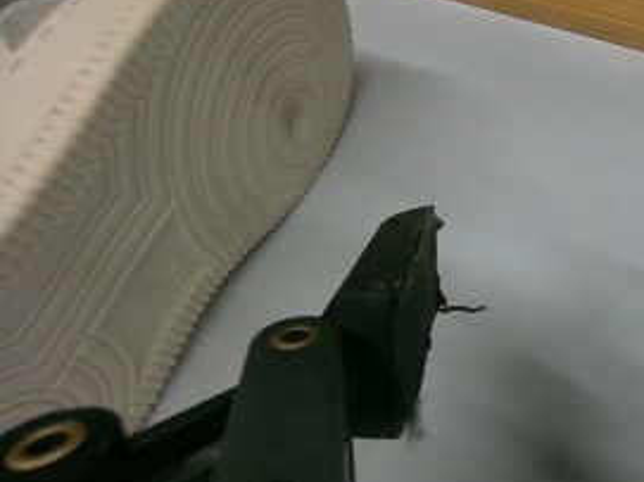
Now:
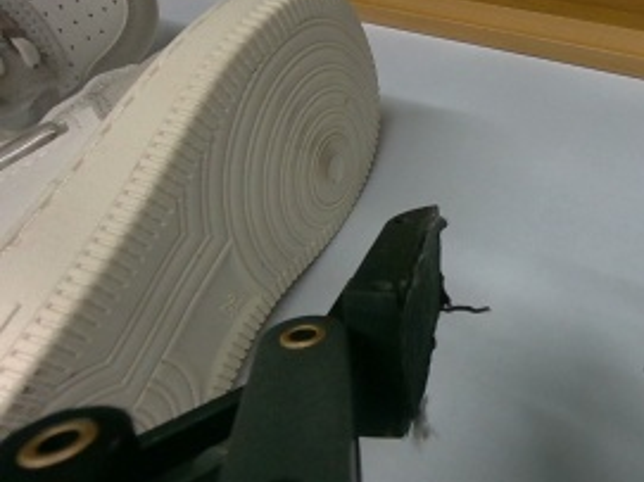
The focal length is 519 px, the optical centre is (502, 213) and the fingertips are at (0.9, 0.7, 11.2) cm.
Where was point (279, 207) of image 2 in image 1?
[233, 167]
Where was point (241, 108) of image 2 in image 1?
[186, 49]
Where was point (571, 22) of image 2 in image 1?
out of view
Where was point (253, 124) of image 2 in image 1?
[201, 70]
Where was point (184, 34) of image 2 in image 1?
out of view
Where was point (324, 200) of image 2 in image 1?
[286, 162]
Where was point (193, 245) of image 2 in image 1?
[127, 206]
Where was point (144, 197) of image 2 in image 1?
[62, 148]
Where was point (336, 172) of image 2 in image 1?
[301, 131]
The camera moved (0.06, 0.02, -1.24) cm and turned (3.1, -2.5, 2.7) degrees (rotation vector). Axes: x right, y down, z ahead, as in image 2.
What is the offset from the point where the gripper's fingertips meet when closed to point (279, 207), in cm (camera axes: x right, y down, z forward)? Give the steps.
Match in image 1: (233, 167)
Lens distortion: small
Without the rotation = (233, 167) rotated by (-3.1, 2.5, -2.7) degrees = (261, 208)
Disparity in x = 261 − 279 = -18 px
Pixels from centre = 261 − 502 = -241 px
Depth = (focal length × move right − pixels from centre × move ahead) ÷ disparity = (519 × 0.06 − (-241) × (-1.24)) ÷ (-18) = (31.14 − 298.84) ÷ (-18) = -267.7 ÷ (-18) = 14.9 cm
Right of the camera = (x − centre x) × depth ÷ focal length = (279 − 502) × 14.9 ÷ 519 = -6.4 cm
Down from the camera = (y − centre y) × depth ÷ focal length = (207 − 213) × 14.9 ÷ 519 = -0.2 cm
Offset = (right, down, depth) − fingertips = (-6.4, -0.2, 14.9) − (0.9, 0.7, 11.2) = (-7.3, -0.9, 3.7) cm
Is that point where the fingertips would close? no
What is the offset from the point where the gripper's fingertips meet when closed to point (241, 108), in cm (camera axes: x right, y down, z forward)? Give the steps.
Match in image 1: (186, 49)
Lens distortion: small
Without the rotation = (186, 49) rotated by (-3.1, 2.5, -2.7) degrees = (214, 97)
Disparity in x = 214 − 241 = -27 px
Pixels from centre = 214 − 502 = -288 px
Depth = (focal length × move right − pixels from centre × move ahead) ÷ disparity = (519 × 0.06 − (-288) × (-1.24)) ÷ (-27) = (31.14 − 357.12) ÷ (-27) = -325.98 ÷ (-27) = 12.1 cm
Right of the camera = (x − centre x) × depth ÷ focal length = (241 − 502) × 12.1 ÷ 519 = -6.1 cm
Down from the camera = (y − centre y) × depth ÷ focal length = (108 − 213) × 12.1 ÷ 519 = -2.4 cm
Offset = (right, down, depth) − fingertips = (-6.1, -2.4, 12.1) − (0.9, 0.7, 11.2) = (-7.0, -3.1, 0.9) cm
Is that point where the fingertips would close? no
